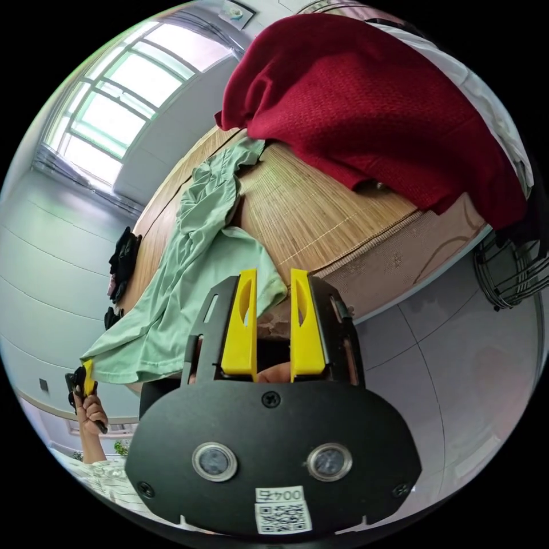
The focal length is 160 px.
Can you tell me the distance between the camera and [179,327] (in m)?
0.365

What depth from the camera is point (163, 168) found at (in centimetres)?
203.7

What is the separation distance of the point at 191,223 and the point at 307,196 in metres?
0.408

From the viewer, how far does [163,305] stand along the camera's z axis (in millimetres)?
454

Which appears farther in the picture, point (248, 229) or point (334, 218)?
point (248, 229)

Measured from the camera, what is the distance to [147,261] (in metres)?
0.749

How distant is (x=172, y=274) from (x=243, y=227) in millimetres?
315

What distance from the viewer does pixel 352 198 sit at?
24.5 centimetres

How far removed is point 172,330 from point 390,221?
55.3cm

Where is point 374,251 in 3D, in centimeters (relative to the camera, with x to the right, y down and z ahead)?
(15.7, -4.2, 22.1)

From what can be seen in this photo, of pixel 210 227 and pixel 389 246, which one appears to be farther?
pixel 210 227

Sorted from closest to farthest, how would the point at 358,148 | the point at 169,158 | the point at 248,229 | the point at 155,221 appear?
the point at 358,148, the point at 248,229, the point at 155,221, the point at 169,158

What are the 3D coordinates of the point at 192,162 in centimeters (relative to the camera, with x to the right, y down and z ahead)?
(-63.2, -89.2, 93.5)

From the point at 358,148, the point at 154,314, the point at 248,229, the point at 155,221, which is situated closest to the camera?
the point at 358,148

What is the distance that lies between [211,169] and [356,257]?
0.750 meters

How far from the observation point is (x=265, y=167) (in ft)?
1.384

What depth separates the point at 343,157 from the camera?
0.227 meters

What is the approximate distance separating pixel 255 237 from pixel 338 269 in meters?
0.191

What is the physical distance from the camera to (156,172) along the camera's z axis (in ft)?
6.632

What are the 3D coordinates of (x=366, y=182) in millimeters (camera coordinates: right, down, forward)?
(171, -181, 239)

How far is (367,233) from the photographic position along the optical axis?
216 mm

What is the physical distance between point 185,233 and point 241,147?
40.3 cm
